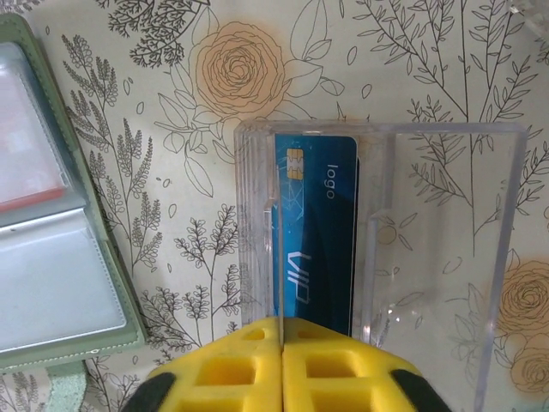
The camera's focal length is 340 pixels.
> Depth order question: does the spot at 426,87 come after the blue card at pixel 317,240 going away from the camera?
Yes.
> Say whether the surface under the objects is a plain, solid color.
No, it is covered with a pattern of flowers and leaves.
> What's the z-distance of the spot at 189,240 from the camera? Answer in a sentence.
The z-distance from the camera to the spot at 189,240 is 6.3 inches.
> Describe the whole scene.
A yellow gripper reaches toward a clear plastic case holding a blue card, on a surface with a pattern of orange flowers and dark leafy sprigs. To the left lies an open green holder with clear plastic sleeves, partly out of view.
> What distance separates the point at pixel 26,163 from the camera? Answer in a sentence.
From the lens, the point at pixel 26,163 is about 5.7 inches away.
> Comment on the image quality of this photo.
The photo is a little soft and grainy, but the main objects are easy to make out.
